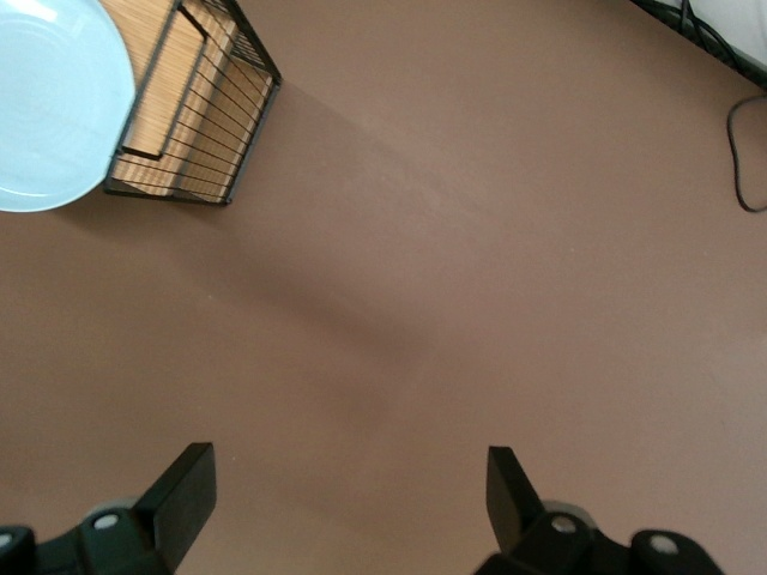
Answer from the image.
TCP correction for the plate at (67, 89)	9.2 inches to the left, 7.5 inches up
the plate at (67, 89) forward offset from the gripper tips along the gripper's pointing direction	8.5 inches
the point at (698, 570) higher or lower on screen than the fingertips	lower
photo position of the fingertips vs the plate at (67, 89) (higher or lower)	lower
